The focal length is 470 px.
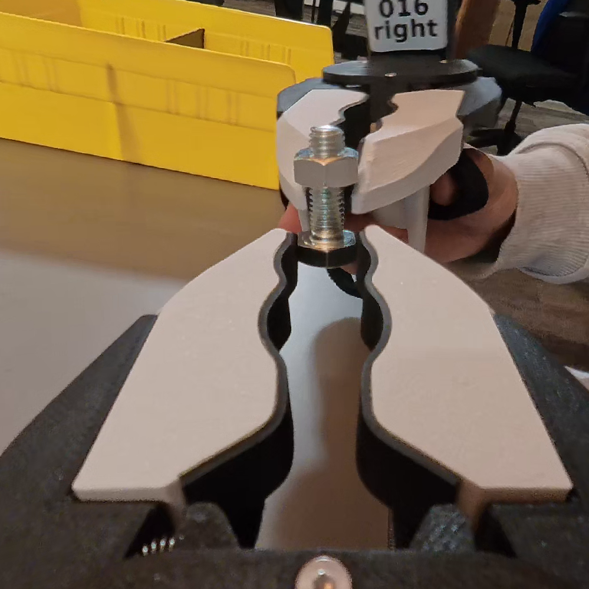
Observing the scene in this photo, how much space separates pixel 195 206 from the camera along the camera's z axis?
1.193 feet

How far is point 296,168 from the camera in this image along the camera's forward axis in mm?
123

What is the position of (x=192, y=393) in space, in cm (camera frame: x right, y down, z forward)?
(-1.6, 1.6, 8.0)

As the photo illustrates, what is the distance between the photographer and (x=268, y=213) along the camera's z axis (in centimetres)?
36.5

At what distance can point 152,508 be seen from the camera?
0.215ft

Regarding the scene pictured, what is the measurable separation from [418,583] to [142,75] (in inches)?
14.65

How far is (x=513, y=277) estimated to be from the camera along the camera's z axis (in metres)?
1.639

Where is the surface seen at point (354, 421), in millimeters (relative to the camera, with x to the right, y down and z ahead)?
(29, 58, 222)

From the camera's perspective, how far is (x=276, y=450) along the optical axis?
75mm

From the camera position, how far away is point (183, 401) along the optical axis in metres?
0.079

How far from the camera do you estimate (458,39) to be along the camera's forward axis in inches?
93.72

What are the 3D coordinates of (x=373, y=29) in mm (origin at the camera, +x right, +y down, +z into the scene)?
(40, -134, 229)

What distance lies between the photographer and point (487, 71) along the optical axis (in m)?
1.973
